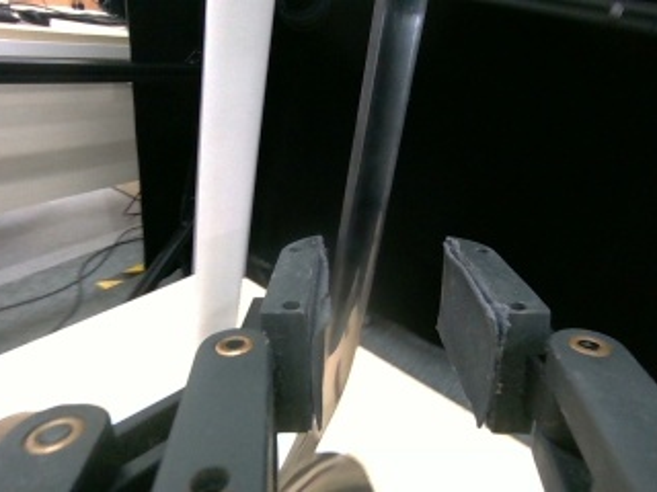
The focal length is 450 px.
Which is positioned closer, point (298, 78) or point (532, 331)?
point (532, 331)

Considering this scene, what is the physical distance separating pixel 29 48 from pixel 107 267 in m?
0.72

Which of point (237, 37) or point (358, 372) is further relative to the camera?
point (358, 372)

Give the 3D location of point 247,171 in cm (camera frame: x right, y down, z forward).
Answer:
(-2.7, -2.5, 14.9)

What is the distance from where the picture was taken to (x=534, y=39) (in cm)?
78.4

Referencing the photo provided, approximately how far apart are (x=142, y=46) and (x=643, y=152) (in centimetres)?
102.1

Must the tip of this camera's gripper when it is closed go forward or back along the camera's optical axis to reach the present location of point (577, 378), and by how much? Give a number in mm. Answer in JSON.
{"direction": "back", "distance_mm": 50}

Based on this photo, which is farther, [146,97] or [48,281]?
[48,281]

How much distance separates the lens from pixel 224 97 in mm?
137

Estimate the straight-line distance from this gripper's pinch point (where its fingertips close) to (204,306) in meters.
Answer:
0.09

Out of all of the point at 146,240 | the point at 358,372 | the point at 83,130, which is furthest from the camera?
the point at 83,130

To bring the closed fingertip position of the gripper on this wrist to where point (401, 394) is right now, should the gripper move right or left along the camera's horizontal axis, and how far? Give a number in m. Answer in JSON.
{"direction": "right", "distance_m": 0.050}

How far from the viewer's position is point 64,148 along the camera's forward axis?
135.9cm

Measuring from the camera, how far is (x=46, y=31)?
1175mm

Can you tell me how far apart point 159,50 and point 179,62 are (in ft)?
0.20

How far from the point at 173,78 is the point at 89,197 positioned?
1153 millimetres

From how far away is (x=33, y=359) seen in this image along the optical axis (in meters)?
0.35

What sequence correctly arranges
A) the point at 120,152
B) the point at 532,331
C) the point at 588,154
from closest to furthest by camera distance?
the point at 532,331 < the point at 588,154 < the point at 120,152

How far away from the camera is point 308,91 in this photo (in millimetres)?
1091

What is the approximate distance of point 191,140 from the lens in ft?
3.90

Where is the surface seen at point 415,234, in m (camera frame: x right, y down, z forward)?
(0.205, -0.027, 1.037)

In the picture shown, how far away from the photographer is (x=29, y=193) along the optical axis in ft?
4.35

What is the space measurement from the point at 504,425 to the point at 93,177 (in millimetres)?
1632

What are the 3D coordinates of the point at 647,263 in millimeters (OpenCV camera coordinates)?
(586, 32, 794)

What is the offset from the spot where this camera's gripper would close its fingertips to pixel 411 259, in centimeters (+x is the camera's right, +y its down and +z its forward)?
(18.7, 2.5, 95.1)

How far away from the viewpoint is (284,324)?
0.255 ft

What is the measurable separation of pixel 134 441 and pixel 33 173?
151.7cm
